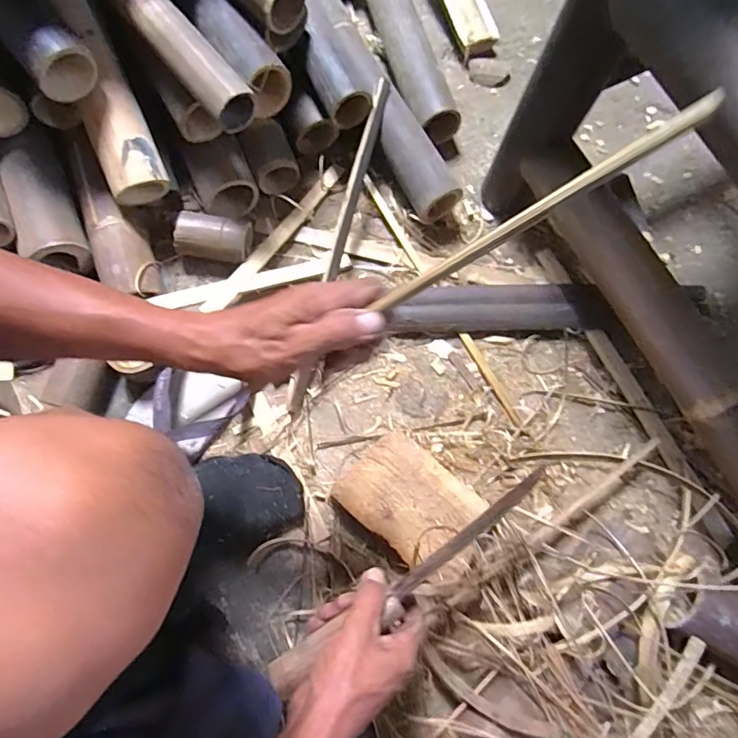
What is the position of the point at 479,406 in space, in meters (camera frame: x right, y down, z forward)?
(0.141, 0.049, 0.648)

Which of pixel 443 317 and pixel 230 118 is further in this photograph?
pixel 443 317

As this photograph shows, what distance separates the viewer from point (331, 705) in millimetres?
346

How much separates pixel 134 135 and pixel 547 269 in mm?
548

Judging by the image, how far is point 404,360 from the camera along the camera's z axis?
26.02 inches

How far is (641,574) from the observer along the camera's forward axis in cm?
53.0

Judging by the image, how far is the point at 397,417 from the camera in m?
0.637

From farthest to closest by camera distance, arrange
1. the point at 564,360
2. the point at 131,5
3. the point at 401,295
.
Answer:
the point at 564,360
the point at 131,5
the point at 401,295

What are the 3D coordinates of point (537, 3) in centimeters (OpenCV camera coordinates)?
(27.0, -59.3, 83.9)

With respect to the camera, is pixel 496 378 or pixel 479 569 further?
pixel 496 378

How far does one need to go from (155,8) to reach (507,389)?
1.940ft

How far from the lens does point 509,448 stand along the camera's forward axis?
63.3 centimetres

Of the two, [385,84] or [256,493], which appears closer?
[256,493]

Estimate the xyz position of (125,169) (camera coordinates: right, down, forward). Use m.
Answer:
(-0.285, -0.232, 0.562)

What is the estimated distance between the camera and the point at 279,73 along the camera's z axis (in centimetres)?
55.4

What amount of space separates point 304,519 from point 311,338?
1.096 ft

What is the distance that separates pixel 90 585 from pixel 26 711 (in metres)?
0.035

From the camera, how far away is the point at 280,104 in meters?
0.584

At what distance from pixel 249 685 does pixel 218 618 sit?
2.99 inches

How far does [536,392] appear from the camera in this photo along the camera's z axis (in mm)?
658

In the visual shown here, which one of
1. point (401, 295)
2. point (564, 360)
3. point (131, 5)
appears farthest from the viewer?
point (564, 360)

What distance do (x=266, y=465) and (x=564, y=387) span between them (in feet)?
1.288

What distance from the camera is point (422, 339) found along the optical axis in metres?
0.671
